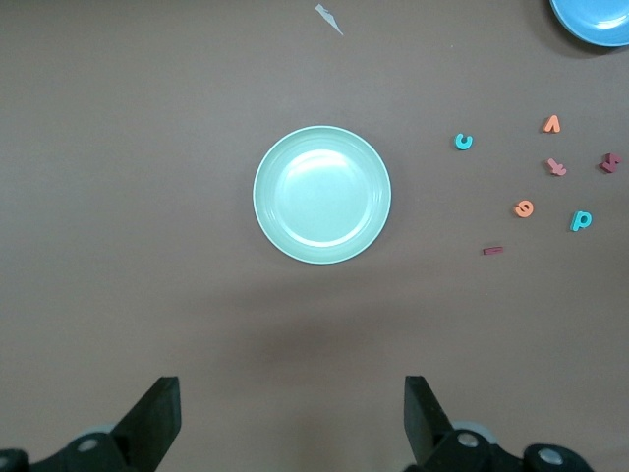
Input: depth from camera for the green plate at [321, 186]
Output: around 22.1 in
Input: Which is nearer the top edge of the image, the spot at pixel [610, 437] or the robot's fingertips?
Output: the robot's fingertips
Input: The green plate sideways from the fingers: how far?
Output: 0.6 in right
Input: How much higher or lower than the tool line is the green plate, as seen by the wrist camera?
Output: 4.2 in up
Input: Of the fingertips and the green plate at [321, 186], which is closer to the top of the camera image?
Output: the green plate at [321, 186]
